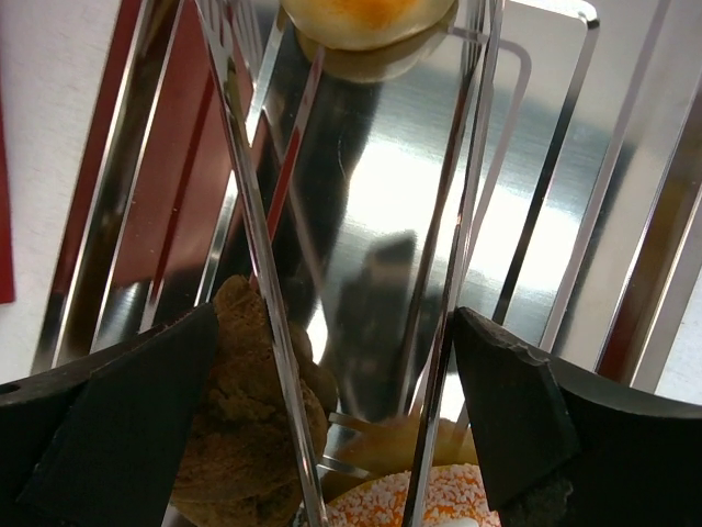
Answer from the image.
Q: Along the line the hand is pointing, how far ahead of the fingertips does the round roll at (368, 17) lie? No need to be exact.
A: ~3 inches
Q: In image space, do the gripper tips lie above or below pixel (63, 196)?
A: Below
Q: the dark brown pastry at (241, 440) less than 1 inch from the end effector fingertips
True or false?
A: False
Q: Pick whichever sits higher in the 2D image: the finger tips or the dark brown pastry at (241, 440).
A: The finger tips
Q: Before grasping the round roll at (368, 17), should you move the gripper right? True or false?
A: True
